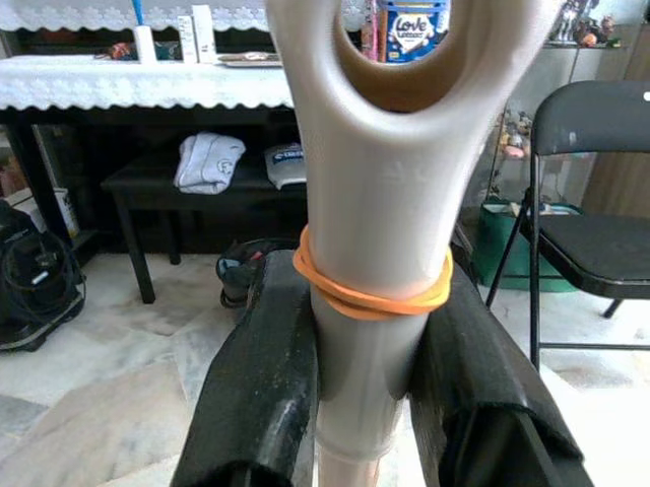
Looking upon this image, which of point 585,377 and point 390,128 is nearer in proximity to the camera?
point 390,128

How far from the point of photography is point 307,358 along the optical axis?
64mm

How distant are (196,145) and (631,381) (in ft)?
4.39

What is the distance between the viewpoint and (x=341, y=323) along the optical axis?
0.221ft

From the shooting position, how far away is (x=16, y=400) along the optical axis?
1026mm

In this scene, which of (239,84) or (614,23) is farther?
(614,23)

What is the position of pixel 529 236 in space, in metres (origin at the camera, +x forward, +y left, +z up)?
(1.011, -0.490, 0.011)

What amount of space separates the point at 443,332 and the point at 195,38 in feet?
4.33

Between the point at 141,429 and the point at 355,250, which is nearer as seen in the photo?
the point at 355,250

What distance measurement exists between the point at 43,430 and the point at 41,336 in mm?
310

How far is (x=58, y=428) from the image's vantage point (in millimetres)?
960

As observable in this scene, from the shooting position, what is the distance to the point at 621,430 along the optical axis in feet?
3.19

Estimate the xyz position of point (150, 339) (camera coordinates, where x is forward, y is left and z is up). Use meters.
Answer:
(1.221, 0.523, -0.289)

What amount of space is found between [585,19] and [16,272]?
187.7 centimetres

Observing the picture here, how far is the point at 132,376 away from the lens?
3.586 ft

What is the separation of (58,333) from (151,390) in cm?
41.7

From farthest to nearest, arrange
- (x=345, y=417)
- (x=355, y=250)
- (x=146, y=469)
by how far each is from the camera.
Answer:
(x=146, y=469), (x=345, y=417), (x=355, y=250)

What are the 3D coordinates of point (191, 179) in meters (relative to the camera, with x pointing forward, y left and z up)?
(1.101, 0.363, 0.165)

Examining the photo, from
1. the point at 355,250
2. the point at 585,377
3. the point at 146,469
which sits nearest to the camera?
the point at 355,250

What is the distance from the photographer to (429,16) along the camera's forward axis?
108.7 centimetres

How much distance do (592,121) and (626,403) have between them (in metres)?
0.70

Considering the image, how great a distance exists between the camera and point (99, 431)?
952 millimetres

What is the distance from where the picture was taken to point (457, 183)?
0.07m
